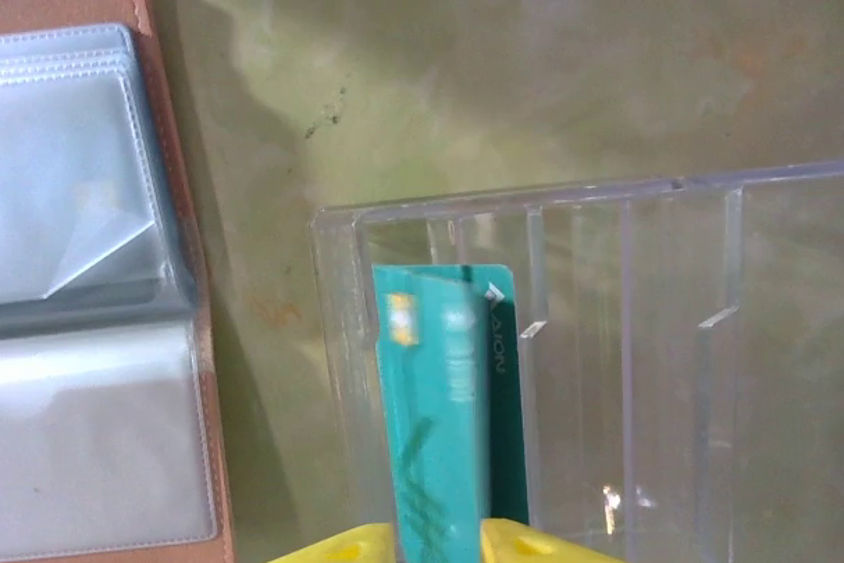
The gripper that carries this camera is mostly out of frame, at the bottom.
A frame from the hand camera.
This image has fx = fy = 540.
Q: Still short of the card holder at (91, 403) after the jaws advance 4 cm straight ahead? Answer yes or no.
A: yes
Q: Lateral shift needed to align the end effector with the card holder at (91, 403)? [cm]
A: My estimate is 9.2 cm to the left.
